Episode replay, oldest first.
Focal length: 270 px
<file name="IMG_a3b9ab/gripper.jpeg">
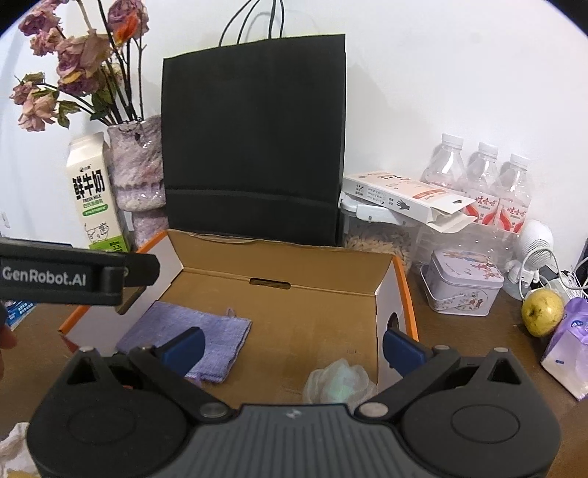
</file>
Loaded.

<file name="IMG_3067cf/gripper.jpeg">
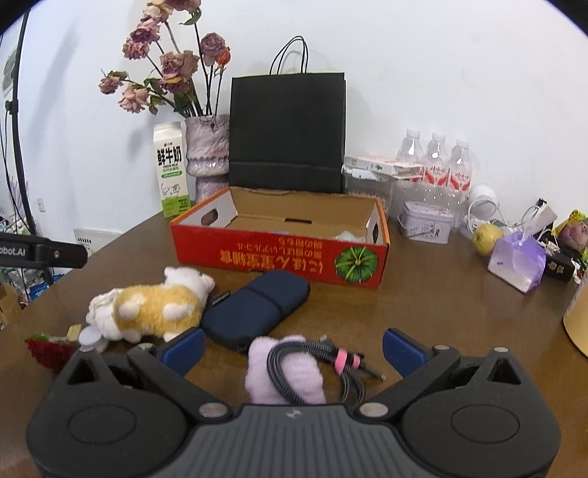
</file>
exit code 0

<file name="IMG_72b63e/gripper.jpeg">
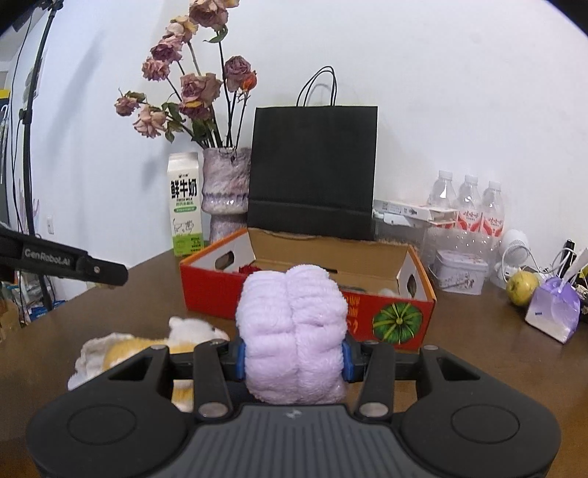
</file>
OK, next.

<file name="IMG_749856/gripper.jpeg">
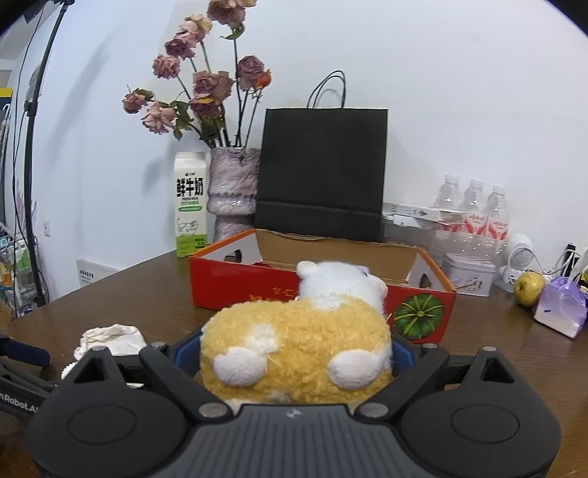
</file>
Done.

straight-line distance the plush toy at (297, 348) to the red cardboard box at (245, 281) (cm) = 23.1
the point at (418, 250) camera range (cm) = 46.8
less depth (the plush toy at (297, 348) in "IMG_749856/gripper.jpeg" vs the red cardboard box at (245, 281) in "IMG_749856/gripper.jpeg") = plush toy
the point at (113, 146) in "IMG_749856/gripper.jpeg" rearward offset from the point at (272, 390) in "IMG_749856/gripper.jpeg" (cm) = 66.8
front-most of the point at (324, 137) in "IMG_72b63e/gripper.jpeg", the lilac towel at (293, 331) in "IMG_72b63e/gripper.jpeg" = lilac towel at (293, 331) in "IMG_72b63e/gripper.jpeg"
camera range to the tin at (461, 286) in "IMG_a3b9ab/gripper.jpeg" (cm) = 30.7
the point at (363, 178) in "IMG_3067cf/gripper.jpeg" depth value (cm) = 53.2
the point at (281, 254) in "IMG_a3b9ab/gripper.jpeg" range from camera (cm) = 35.6
